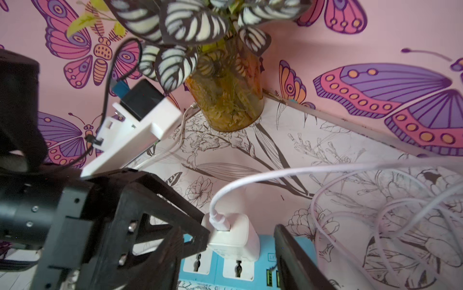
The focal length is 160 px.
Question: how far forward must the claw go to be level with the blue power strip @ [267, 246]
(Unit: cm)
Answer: Counting only the direction the gripper points, the blue power strip @ [267, 246] is ahead of the jaw tips by 4.9 cm.

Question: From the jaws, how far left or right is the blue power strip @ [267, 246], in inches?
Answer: The sideways correction needed to align the end effector with the blue power strip @ [267, 246] is 1.7 in right.

